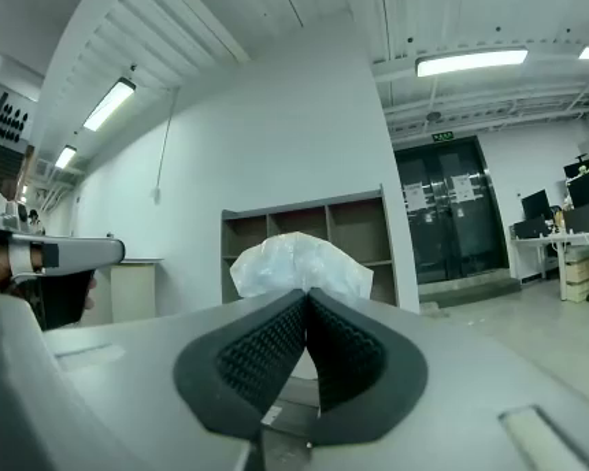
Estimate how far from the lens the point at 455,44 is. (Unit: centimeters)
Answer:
115.0 cm
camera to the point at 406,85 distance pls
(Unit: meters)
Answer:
1.812 m
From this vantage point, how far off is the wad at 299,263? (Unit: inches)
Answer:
4.6 in
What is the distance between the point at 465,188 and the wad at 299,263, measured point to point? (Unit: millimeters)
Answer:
3899 mm
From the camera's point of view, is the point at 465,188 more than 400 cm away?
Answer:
no
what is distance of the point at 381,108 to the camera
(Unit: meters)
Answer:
0.930 m
